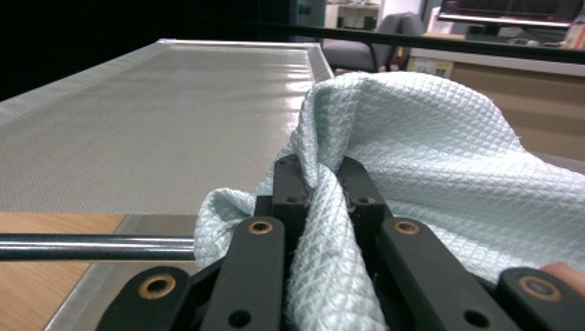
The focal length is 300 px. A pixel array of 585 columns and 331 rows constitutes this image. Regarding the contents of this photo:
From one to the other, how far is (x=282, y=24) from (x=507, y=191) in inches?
59.61

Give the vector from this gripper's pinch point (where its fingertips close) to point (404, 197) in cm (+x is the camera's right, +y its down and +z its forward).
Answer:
(3.4, 0.6, 0.2)

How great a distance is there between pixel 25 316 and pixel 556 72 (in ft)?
5.635

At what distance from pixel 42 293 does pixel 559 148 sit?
1770mm

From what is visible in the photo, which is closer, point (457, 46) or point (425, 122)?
point (425, 122)

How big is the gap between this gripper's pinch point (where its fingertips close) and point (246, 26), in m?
1.496

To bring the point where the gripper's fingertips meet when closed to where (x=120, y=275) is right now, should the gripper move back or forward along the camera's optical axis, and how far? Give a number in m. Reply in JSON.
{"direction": "forward", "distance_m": 0.215}

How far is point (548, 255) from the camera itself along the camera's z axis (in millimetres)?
93

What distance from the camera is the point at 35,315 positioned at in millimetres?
286

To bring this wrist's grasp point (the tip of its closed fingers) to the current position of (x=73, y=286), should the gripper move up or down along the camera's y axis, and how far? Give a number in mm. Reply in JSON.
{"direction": "down", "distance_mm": 121}

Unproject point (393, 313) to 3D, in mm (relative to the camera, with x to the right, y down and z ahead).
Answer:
(22, 33, 66)

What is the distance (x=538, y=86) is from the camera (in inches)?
50.19

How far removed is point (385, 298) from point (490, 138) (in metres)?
0.075

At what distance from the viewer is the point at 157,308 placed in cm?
5.3

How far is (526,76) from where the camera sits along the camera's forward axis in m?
1.278

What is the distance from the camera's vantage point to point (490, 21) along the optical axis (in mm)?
1560

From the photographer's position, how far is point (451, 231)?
107mm

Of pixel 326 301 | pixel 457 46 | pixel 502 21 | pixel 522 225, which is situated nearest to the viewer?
pixel 326 301

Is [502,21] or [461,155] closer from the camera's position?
[461,155]

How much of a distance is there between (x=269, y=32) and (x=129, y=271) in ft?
4.518

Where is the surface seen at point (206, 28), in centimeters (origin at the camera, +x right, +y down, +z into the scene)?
(-43.1, -69.1, 150.6)

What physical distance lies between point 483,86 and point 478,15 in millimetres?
500

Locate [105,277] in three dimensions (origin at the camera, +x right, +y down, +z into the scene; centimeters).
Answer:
(-20.2, 12.2, 32.3)

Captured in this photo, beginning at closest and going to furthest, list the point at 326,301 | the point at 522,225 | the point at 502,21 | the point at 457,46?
the point at 326,301, the point at 522,225, the point at 457,46, the point at 502,21

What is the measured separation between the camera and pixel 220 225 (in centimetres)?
9.8

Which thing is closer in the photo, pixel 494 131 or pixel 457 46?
pixel 494 131

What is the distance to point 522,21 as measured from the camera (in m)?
1.508
